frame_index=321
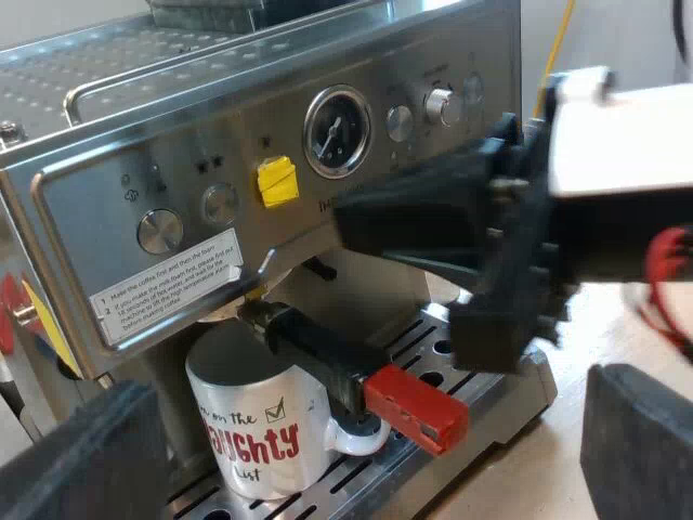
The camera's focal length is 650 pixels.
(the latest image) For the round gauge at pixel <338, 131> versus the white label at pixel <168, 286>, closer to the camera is the white label.
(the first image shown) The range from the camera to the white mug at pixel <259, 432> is sixteen inches.
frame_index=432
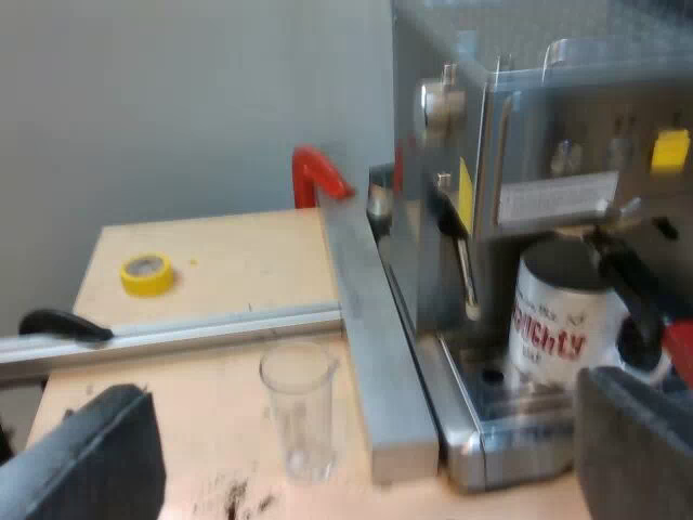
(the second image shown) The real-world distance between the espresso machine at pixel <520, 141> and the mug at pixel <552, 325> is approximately seven inches.
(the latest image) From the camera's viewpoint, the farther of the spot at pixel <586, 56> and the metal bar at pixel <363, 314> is the metal bar at pixel <363, 314>.
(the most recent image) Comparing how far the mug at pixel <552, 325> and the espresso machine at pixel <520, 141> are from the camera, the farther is the mug.
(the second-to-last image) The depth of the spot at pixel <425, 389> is eleven inches.
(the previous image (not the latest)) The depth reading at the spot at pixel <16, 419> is twenty-two inches.
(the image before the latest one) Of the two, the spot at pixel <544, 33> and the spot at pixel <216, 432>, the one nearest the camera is the spot at pixel <216, 432>.
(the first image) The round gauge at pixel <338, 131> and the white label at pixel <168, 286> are five inches apart.
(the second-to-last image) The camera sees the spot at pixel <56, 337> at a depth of eleven inches.
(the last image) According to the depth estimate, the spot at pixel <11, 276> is thirty-eight inches from the camera.
